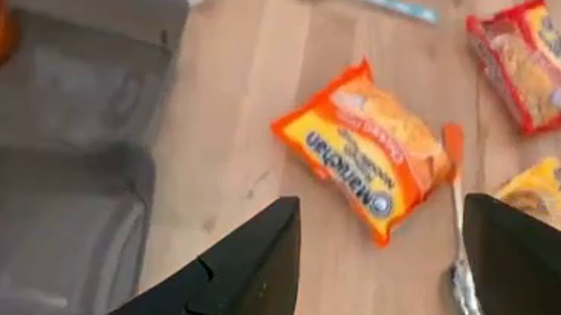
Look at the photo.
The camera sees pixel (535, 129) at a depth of 462 millimeters.
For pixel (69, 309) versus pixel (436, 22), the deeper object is pixel (436, 22).
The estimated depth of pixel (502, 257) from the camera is 84 millimeters.
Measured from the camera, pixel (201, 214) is 412 millimeters away.
